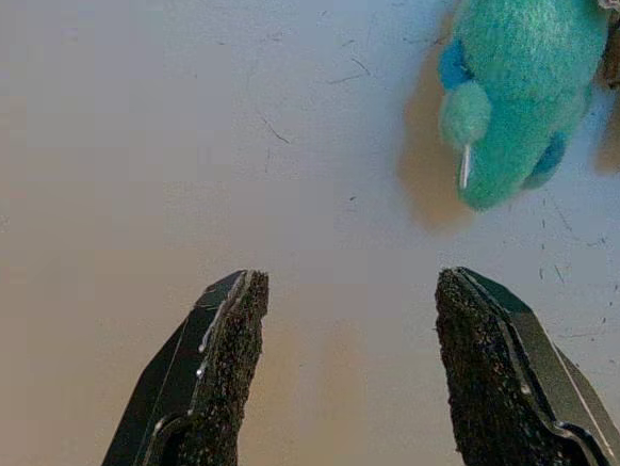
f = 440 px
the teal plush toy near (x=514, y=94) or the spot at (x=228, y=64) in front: the teal plush toy near (x=514, y=94)
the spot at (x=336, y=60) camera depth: 17.6 cm
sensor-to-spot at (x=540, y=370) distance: 7.2 cm
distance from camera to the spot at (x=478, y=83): 13.8 cm
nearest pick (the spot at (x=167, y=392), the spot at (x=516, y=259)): the spot at (x=167, y=392)
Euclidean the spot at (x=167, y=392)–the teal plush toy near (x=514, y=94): 12.7 cm
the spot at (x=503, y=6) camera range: 13.0 cm
